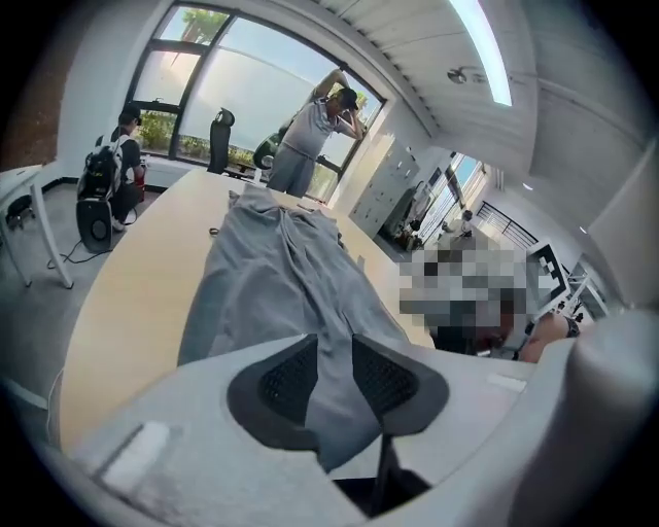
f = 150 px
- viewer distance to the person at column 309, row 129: 106.7 cm
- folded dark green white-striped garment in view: No
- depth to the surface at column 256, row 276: 26.4 cm
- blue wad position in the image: Blue wad not found
